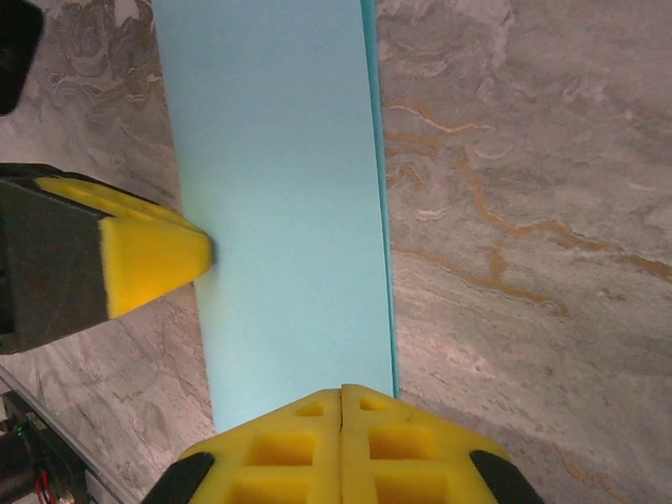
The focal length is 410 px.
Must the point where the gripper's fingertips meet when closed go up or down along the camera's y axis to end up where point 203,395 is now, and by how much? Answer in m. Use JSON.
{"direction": "down", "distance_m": 0.034}

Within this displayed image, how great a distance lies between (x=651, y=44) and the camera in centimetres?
7.4

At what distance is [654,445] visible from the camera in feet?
0.279

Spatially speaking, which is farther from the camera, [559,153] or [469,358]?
[469,358]

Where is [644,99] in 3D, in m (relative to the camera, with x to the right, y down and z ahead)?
(0.058, -0.029, 0.076)

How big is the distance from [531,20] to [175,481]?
4.20 inches

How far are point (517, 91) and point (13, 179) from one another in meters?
0.152

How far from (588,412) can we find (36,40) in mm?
218

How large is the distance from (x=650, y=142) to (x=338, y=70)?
78 mm

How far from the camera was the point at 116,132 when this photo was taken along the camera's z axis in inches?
8.11

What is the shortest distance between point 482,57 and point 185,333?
0.563 feet

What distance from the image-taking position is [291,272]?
0.472 ft

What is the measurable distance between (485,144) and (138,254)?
11.5 cm

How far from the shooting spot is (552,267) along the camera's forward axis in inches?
3.59

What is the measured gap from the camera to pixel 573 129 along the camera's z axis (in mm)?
84

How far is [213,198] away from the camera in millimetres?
164

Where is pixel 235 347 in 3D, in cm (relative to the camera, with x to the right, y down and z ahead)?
(-4.3, 4.0, 17.3)

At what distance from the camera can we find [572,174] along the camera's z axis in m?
0.086

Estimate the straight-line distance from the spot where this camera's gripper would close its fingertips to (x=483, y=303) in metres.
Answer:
0.043

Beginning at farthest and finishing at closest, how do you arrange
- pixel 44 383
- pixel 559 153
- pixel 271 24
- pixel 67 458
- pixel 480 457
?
pixel 44 383 > pixel 67 458 > pixel 271 24 > pixel 559 153 > pixel 480 457

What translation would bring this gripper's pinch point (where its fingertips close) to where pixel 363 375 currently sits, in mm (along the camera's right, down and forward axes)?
(7, 4, 38)

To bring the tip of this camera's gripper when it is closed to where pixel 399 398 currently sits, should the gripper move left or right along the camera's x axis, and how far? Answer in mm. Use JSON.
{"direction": "right", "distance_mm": 18}

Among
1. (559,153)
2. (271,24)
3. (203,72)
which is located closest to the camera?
(559,153)

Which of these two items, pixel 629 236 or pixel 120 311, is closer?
pixel 629 236

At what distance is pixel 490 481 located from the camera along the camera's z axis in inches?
2.19

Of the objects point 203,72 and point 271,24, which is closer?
point 271,24

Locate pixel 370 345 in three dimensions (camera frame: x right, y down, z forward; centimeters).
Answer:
(1.0, 2.9, 12.8)
